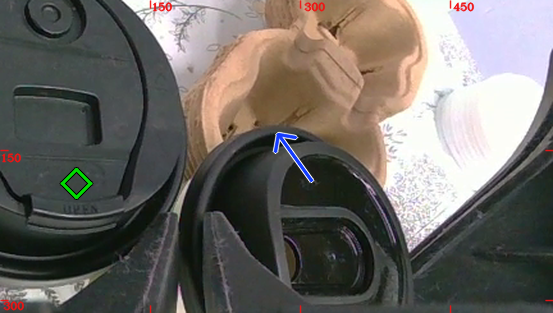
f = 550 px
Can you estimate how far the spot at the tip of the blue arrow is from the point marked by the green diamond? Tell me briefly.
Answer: Around 7.3 cm, point to point.
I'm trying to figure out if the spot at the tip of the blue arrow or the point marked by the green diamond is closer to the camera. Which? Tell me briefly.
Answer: The point marked by the green diamond.
